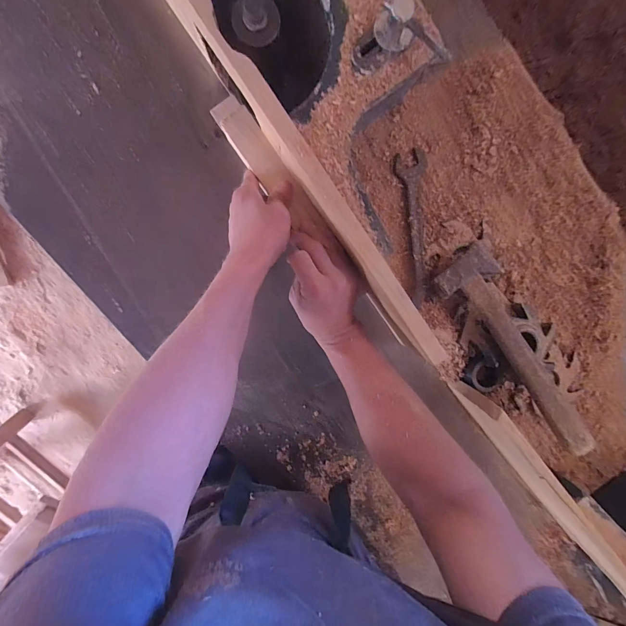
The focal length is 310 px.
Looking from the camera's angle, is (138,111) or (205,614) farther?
(138,111)

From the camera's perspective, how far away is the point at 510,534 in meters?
0.273

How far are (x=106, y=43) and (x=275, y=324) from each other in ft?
1.421

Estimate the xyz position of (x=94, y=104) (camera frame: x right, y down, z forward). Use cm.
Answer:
(-29.2, -28.0, 41.5)

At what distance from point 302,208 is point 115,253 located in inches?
10.84

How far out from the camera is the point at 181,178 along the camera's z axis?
0.433 m

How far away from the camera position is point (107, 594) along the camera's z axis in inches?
6.27

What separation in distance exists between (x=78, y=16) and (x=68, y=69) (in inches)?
2.61

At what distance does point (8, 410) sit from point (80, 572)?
1593mm

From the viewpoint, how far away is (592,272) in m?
0.455

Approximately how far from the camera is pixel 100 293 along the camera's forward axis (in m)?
0.447

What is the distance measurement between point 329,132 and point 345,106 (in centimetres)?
3.1

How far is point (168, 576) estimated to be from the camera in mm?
197

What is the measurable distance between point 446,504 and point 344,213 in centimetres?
30.2

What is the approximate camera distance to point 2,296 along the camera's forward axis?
3.877 feet

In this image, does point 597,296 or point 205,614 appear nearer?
point 205,614

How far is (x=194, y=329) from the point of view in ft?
0.920

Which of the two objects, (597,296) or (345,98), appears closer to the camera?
(345,98)

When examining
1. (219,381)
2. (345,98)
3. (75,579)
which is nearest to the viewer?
(75,579)

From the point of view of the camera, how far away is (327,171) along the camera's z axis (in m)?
0.323

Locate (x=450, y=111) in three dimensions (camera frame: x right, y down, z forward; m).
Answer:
(0.192, -0.281, 0.433)

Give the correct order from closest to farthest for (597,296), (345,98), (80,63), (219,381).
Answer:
1. (219,381)
2. (345,98)
3. (80,63)
4. (597,296)

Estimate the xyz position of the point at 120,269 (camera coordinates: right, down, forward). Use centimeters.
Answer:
(-27.4, -6.3, 44.2)
